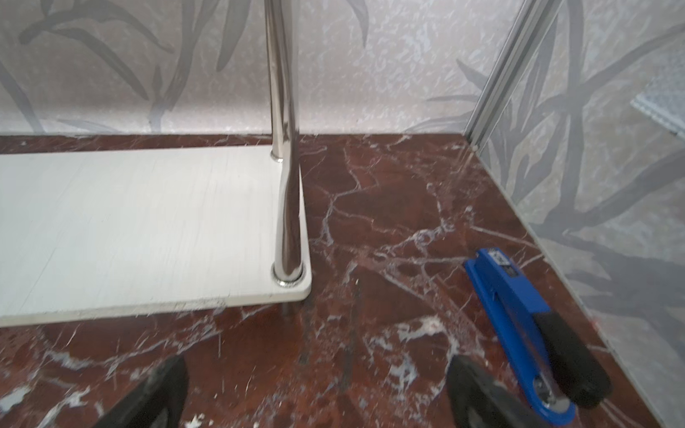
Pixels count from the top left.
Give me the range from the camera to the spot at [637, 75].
About 13.5 inches
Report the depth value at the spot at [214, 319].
About 11.2 inches
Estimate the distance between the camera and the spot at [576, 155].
About 16.2 inches
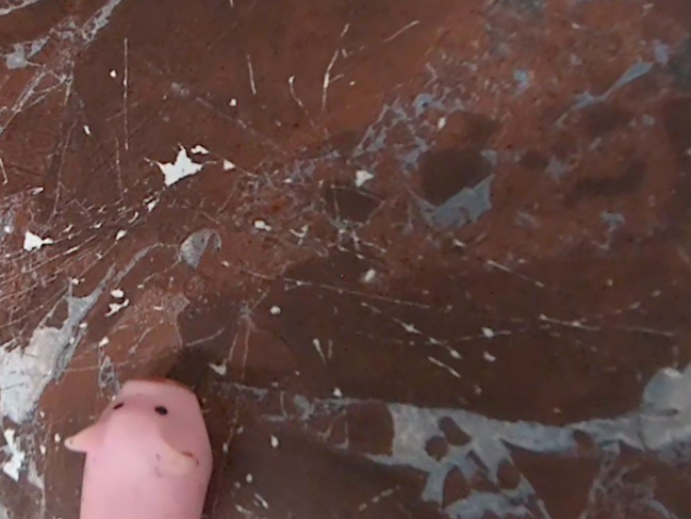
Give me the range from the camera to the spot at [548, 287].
About 7.7 inches
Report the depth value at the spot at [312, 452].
About 7.6 inches
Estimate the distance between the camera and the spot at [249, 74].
About 8.3 inches
